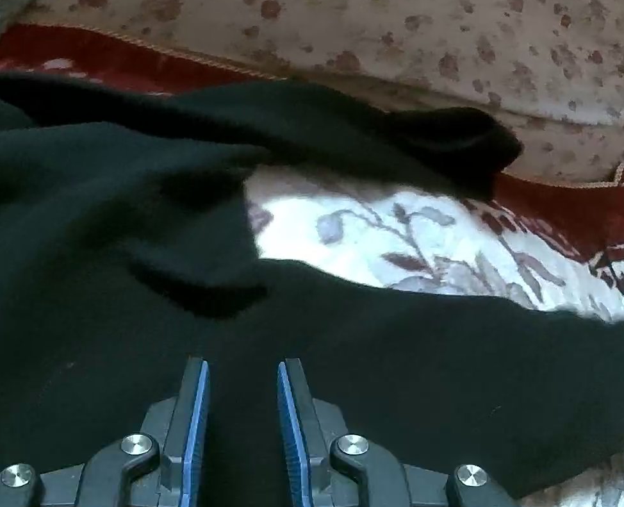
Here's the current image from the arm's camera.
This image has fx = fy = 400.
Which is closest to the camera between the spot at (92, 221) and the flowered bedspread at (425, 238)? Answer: the spot at (92, 221)
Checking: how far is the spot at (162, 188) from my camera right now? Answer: 16.5 centimetres
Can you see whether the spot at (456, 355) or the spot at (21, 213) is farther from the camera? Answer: the spot at (456, 355)
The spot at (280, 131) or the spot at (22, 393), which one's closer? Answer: the spot at (22, 393)
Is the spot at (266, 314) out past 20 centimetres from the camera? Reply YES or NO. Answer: NO
